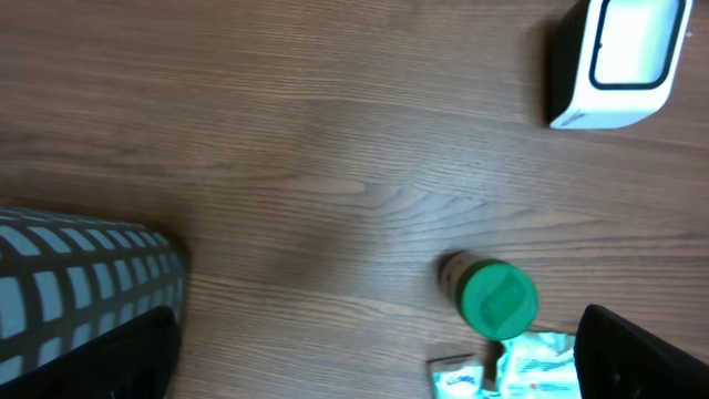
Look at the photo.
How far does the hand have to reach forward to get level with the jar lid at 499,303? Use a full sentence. Projected onto the approach axis, the distance from the fingertips to the jar lid at 499,303 comes to 6.4 in.
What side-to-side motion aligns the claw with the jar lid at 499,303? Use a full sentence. The side-to-side move that centers the gripper on the jar lid at 499,303 is 4.8 in right.
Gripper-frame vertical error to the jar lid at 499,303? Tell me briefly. Move the gripper 5.4 in down.
